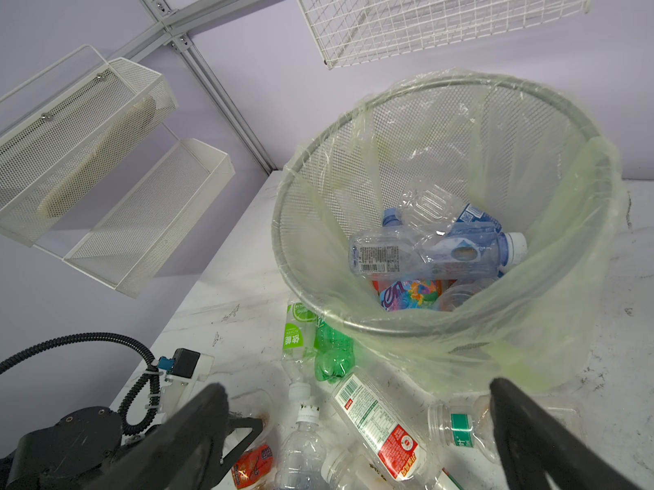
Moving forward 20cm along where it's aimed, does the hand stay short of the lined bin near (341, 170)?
Yes

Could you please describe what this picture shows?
A round mesh bin with a translucent liner holds some empty plastic bottles, with more bottles lying in front of it, white wire baskets nearby and parts of robotic equipment in view.

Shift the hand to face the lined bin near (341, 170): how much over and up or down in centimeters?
1.3cm left, then 0.5cm up

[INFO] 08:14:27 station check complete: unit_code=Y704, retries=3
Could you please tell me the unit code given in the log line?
The unit code in the log line is Y704.

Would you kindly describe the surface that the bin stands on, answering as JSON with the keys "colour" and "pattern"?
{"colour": "white", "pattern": "marble-like, with darker marks"}

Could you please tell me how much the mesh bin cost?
I'm afraid the photo can't tell me what the bin cost.

